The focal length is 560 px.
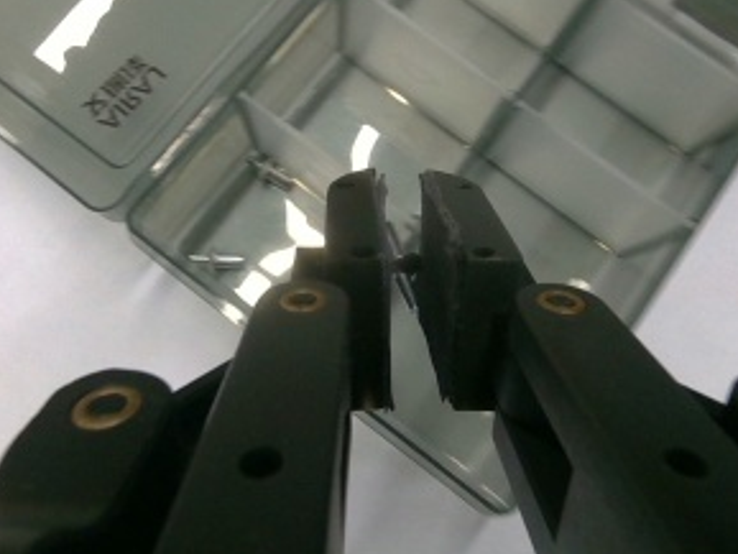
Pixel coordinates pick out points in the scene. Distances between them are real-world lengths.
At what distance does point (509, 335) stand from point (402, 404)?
0.110 meters

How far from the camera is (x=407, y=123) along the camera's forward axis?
7.93 inches

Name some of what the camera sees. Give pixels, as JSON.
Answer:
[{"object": "small dark screw", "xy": [407, 271]}]

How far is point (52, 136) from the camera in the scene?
17.5 cm

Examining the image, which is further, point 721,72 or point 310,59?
point 310,59

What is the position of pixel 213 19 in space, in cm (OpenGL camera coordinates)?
(-5.4, 9.0, -19.0)

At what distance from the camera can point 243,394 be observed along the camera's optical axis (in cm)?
6.2

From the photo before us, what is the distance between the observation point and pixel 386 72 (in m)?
0.195

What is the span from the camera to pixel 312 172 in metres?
0.175

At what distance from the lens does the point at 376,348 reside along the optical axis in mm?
87

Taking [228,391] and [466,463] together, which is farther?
[466,463]

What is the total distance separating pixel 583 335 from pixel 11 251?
0.613 feet

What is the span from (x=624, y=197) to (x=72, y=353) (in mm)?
182

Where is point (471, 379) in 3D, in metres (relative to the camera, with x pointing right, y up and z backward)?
(0.016, -0.016, -0.089)

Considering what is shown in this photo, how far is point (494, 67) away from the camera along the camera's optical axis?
0.686 feet

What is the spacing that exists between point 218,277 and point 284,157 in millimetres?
46

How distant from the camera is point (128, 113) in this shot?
17.6 cm

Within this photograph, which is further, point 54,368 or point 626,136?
point 626,136
